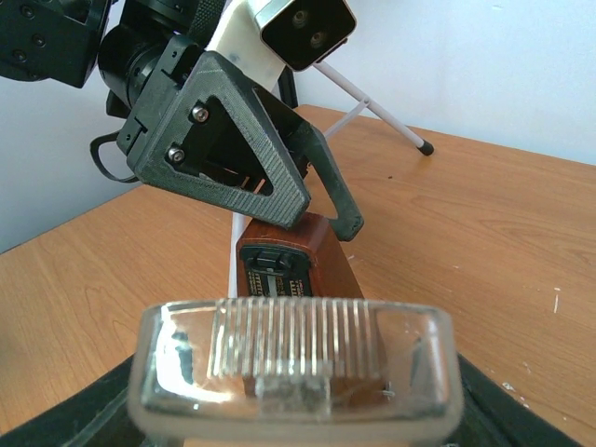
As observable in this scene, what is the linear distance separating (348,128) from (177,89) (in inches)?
23.05

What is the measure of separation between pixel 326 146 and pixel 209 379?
0.597 ft

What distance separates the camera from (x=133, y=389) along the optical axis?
5.9cm

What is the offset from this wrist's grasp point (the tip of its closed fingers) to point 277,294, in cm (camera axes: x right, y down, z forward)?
(-1.1, 0.1, 7.1)

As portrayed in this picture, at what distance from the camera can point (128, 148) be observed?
17.6 centimetres

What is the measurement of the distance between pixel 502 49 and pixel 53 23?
1.808ft

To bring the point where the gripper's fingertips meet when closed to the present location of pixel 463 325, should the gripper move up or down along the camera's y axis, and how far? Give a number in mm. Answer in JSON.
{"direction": "down", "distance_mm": 63}

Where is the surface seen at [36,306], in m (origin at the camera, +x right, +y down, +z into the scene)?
(-0.319, 0.104, 0.441)

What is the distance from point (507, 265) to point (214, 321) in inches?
15.71

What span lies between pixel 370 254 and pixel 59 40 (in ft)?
1.13

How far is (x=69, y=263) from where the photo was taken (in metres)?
0.50

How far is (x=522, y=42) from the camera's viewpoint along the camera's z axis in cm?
49.3

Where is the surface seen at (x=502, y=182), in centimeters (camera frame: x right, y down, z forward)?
(28.3, -5.5, 50.0)

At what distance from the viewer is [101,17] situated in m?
0.20

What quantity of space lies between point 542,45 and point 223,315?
59.3 cm

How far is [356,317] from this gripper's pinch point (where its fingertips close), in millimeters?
39

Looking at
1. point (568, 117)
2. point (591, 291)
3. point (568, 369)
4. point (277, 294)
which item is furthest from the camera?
point (568, 117)

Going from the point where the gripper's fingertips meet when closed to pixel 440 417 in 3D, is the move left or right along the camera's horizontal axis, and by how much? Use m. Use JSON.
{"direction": "right", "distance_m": 0.021}

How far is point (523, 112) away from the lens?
0.54 meters

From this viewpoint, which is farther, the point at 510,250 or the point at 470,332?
the point at 510,250

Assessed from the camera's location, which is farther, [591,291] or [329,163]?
[591,291]

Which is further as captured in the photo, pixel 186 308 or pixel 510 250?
pixel 510 250

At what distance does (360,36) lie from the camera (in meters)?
0.68

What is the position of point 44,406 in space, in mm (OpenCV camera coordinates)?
(-234, 171, 333)

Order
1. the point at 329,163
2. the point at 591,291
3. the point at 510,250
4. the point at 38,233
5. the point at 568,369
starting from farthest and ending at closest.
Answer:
1. the point at 38,233
2. the point at 510,250
3. the point at 591,291
4. the point at 568,369
5. the point at 329,163

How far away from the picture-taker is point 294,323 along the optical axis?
6.0 cm

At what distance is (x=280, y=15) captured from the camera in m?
0.17
